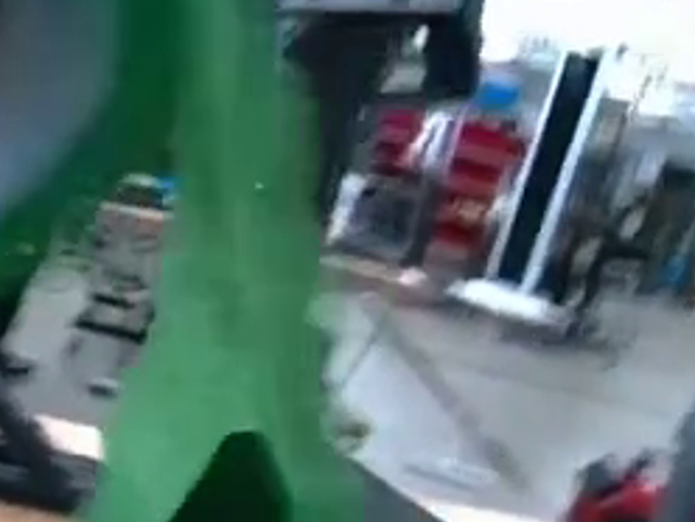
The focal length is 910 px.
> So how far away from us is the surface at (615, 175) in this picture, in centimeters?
522.4 cm.
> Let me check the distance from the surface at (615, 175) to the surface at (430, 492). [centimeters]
267.3 cm
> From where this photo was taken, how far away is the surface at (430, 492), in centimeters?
About 312.9 cm.
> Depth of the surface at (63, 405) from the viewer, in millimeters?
Its depth is about 2898 mm.
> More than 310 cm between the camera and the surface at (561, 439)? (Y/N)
Y
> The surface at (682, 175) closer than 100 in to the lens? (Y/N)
N
